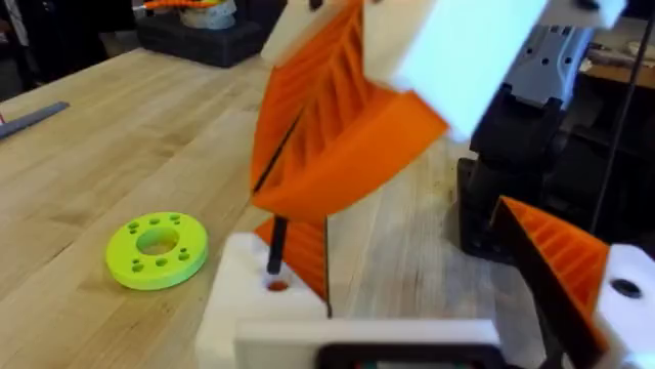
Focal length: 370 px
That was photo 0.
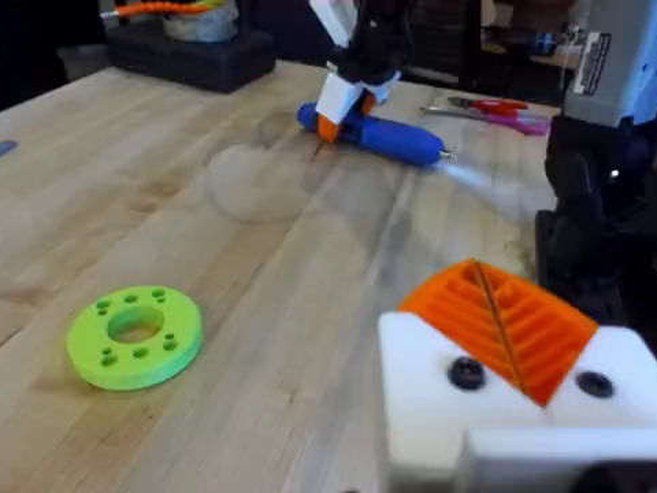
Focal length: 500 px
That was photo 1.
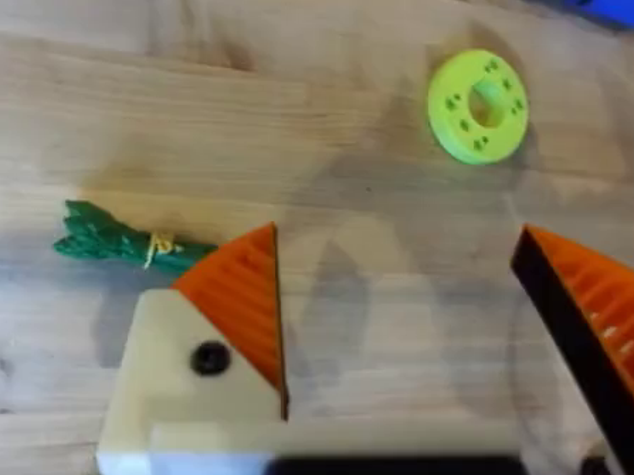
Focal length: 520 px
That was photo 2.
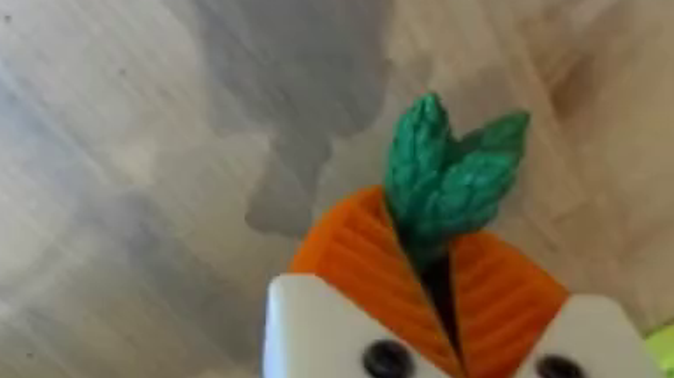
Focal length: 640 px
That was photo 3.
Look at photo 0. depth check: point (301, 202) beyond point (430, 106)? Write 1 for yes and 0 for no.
1
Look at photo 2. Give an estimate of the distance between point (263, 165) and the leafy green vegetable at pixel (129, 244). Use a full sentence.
The leafy green vegetable at pixel (129, 244) lies at a distance from point (263, 165) of about 117 mm.
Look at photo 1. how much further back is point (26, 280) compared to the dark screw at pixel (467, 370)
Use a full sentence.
The camera's distance to point (26, 280) is greater than its distance to the dark screw at pixel (467, 370) by 311 mm.
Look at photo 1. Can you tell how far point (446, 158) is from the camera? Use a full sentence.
Point (446, 158) appears at a camera distance of 661 mm.
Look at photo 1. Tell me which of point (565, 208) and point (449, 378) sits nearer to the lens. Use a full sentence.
Comparing point (565, 208) with point (449, 378), the nearer to the camera is point (449, 378).
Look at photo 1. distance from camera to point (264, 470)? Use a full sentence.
Looking through the camera, point (264, 470) is about 298 mm away.
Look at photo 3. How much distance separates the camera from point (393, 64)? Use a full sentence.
The picture puts point (393, 64) at a depth of 232 mm.
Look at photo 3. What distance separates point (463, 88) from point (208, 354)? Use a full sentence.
Measured point to point, point (463, 88) and point (208, 354) are 142 mm apart.
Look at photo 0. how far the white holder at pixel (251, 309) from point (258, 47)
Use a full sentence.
distance from the white holder at pixel (251, 309) to point (258, 47) is roughly 874 mm
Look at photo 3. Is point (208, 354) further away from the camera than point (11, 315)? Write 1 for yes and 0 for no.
1
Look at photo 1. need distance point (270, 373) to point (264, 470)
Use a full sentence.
The Euclidean distance from point (270, 373) to point (264, 470) measures 73 mm.
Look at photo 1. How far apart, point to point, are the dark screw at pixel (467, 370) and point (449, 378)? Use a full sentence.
The 3D distance between the dark screw at pixel (467, 370) and point (449, 378) comes to 5 mm.
